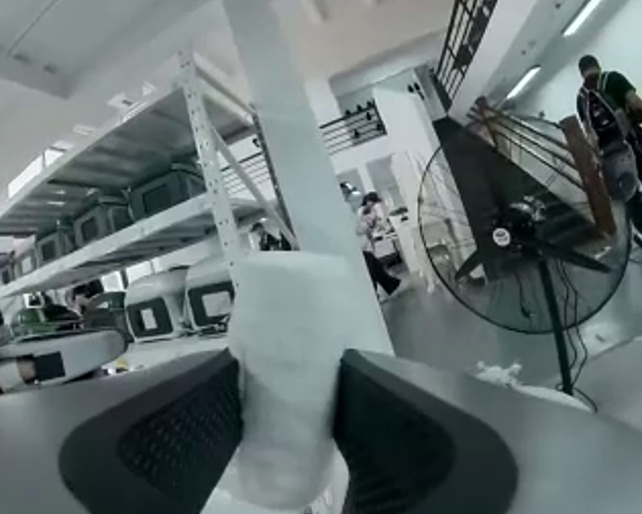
- Along the optical axis, what's the offset from the point at column 64, row 27 to the point at column 420, row 43? No need to be exact.
- About 14 ft.
- Is distance camera to the point at column 21, row 229 smaller than 8.4 ft?
- Yes.
- Work out how far the point at column 45, row 141 is from the camera's viewpoint. No need to be exact.
- About 6 ft.
